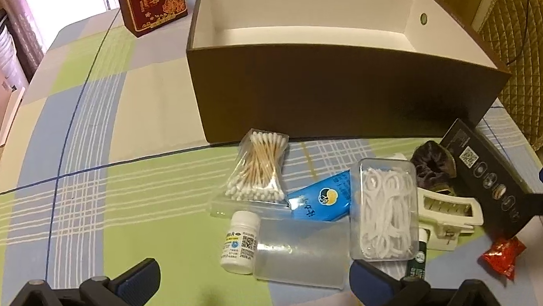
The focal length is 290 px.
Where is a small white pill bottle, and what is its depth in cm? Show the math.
Pixel: (240, 242)
Edge pixels: (235, 273), (244, 210)
Size in the image = √((244 − 235)² + (273 − 210)²) = 64 px
Physical size ≈ 5.2 cm
Depth = focal length × physical size / size in the image = 290 × 5.2 / 64 = 23.6 cm
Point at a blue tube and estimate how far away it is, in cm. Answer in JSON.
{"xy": [322, 197], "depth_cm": 26.2}
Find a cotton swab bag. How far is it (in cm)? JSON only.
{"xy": [259, 168], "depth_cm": 26.6}
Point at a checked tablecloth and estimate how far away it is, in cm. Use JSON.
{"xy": [75, 184], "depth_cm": 28.4}
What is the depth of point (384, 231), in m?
0.217
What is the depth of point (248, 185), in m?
0.259
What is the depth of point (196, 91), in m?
0.236
